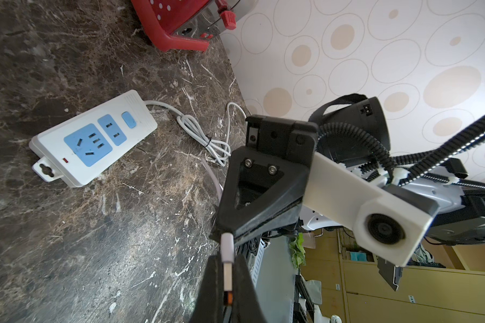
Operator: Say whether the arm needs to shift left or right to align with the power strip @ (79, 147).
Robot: Left.
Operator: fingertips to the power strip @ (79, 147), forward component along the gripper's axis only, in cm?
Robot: About 10.9 cm.
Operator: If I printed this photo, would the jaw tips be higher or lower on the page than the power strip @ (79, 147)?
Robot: Lower.
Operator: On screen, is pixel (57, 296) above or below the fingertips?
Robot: Below.
